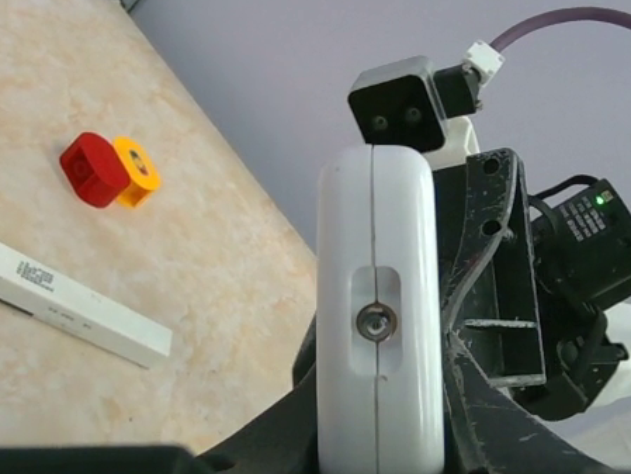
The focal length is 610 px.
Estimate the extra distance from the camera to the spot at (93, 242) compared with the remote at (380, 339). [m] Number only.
0.473
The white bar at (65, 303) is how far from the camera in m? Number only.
0.465
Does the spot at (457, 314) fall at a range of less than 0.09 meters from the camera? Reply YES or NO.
NO
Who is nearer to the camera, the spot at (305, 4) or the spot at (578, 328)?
spot at (578, 328)
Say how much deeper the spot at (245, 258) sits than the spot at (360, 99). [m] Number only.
0.420
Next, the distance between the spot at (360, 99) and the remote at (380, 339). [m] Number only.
0.230
